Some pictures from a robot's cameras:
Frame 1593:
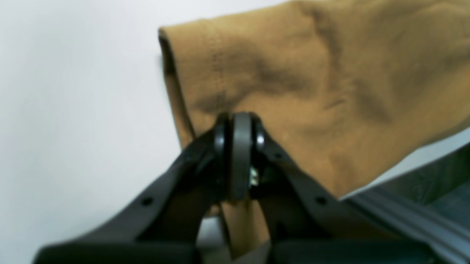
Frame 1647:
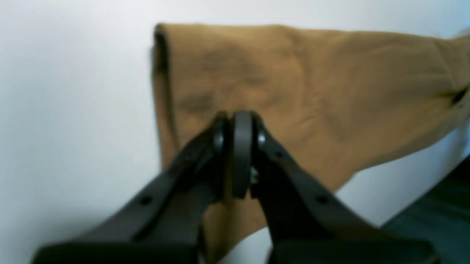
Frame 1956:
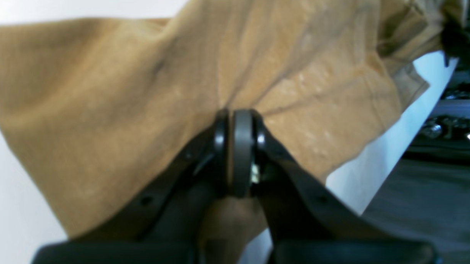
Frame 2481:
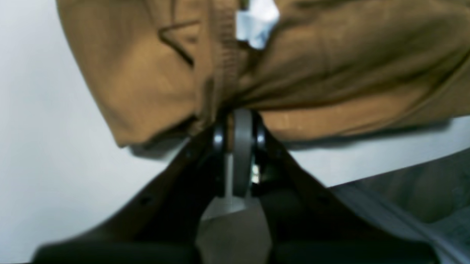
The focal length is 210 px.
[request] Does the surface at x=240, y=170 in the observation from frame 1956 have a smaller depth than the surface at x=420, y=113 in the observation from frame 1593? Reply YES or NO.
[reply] YES
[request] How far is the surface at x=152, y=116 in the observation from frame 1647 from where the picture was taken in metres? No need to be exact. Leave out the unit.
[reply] 0.11
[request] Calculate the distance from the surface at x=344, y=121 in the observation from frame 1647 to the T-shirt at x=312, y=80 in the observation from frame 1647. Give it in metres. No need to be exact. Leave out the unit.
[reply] 0.05
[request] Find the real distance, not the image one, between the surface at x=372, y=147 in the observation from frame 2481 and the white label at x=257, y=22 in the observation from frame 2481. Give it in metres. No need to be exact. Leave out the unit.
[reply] 0.13
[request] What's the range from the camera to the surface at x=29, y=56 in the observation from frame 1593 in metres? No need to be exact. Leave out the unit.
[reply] 0.09
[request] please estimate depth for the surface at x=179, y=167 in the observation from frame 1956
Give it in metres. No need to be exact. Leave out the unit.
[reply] 0.08
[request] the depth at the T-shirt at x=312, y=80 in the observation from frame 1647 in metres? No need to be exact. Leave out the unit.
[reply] 0.16
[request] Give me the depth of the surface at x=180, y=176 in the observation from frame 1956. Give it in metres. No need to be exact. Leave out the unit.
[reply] 0.08
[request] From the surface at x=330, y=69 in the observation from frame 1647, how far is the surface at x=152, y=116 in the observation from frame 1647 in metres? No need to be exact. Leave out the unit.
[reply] 0.14
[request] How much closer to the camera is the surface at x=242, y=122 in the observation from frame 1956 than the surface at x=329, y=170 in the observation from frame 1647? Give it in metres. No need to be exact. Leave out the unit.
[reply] 0.08
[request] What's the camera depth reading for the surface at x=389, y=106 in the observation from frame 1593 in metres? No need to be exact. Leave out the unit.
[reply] 0.17
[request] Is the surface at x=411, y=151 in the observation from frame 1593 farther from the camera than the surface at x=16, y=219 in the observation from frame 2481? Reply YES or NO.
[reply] YES
